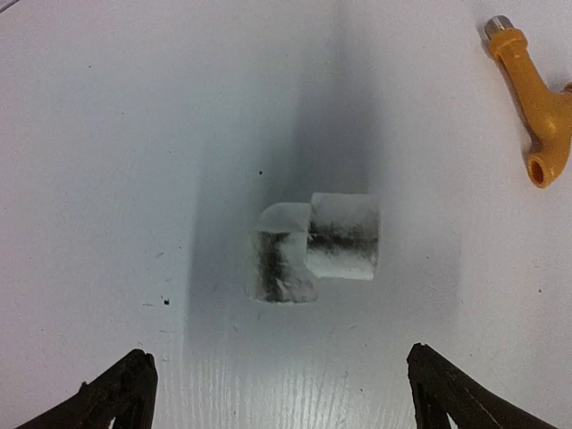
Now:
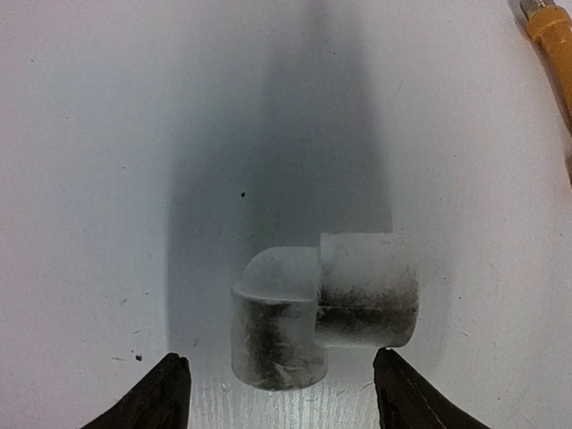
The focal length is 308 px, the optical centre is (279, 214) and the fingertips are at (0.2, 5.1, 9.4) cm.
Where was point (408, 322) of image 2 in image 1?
[373, 249]
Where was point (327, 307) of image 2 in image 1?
[314, 235]
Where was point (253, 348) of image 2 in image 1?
[261, 267]
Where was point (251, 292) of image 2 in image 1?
[263, 227]
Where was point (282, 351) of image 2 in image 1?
[283, 269]
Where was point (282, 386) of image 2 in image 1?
[281, 299]
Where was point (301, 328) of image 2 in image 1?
[297, 252]
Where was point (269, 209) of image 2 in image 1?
[280, 183]
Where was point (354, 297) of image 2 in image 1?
[333, 227]
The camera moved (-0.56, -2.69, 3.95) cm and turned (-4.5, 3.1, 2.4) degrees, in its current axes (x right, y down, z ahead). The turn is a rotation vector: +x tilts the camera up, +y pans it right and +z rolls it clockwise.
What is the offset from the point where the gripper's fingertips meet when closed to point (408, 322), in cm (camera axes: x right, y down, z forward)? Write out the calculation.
In image 1: (373, 249)
Lens distortion: too large to triangulate
Estimated depth ≈ 7.7 cm
Right of the camera ≈ 3.6 cm
Down from the camera ≈ 3.0 cm
From the fingertips = (right, down, depth) - fingertips = (3.6, 3.0, 7.7) - (0.2, 5.1, 9.4) = (3.4, -2.1, -1.7) cm
Between the fingers? no
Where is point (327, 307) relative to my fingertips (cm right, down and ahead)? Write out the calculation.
In image 1: (314, 235)
Lens distortion: small
With the camera's turn undone = (314, 235) rotated by (4.5, -3.1, -2.4) degrees = (297, 210)
Disparity in y = 210 - 307 = -97 px
Pixels from centre = 210 - 214 = -4 px
Depth = (focal length · move down - pixels from centre · move ahead) / disparity = (308 · (-2.69) - (-4) · 3.95) / (-97) = (-828.52 - (-15.8)) / (-97) = -812.72 / (-97) = 8.4 cm
Right of the camera = (x - centre x) · depth / focal length = (327 - 279) · 8.4 / 308 = 1.3 cm
Down from the camera = (y - centre y) · depth / focal length = (307 - 214) · 8.4 / 308 = 2.5 cm
From the fingertips = (right, down, depth) - fingertips = (1.3, 2.5, 8.4) - (0.2, 5.1, 9.4) = (1.1, -2.6, -1.0) cm
Between the fingers? no
